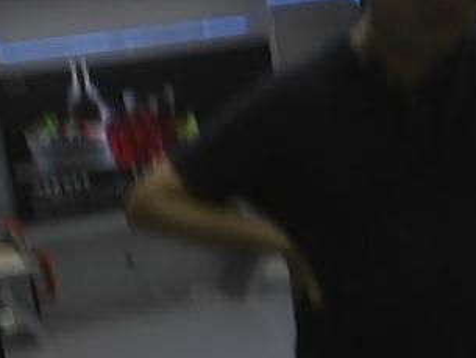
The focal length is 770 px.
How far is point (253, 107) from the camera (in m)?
0.96
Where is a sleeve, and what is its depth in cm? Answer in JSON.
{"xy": [234, 161], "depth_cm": 96.2}
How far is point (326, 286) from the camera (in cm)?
95.8
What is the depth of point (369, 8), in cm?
89.0
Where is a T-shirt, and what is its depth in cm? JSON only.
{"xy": [408, 193], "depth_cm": 90.9}
